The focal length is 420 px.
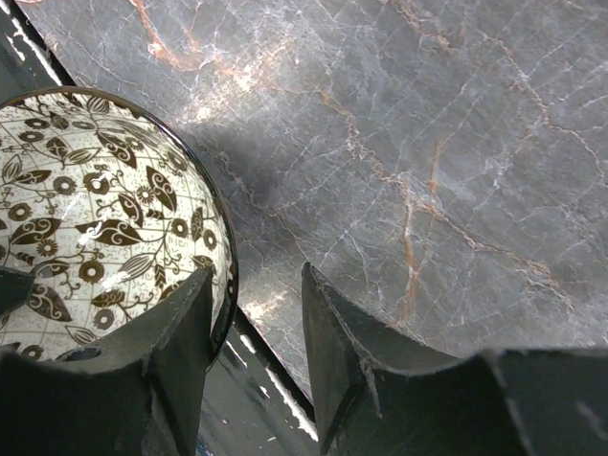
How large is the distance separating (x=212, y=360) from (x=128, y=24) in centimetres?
15.7

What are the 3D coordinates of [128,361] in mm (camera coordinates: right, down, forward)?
(-28, 21, 63)

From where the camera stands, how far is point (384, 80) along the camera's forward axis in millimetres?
179

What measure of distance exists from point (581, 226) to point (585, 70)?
0.203 ft

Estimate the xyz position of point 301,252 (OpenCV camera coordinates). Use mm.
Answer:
(-2, 11, 195)

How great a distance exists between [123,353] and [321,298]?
54 mm

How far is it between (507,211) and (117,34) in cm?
19.3

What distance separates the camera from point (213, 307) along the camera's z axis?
0.139m

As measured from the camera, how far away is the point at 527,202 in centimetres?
18.3

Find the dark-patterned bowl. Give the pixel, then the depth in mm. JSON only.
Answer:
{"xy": [78, 210], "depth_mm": 165}

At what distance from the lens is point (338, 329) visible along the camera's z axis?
0.090 metres

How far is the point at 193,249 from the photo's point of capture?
0.170m

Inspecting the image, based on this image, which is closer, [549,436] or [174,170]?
[549,436]

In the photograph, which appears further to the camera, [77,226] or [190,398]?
[77,226]

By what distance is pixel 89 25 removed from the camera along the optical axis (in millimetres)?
186

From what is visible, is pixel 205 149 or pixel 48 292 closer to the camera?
pixel 48 292

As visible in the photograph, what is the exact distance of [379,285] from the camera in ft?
0.638

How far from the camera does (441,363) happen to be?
6.9 cm
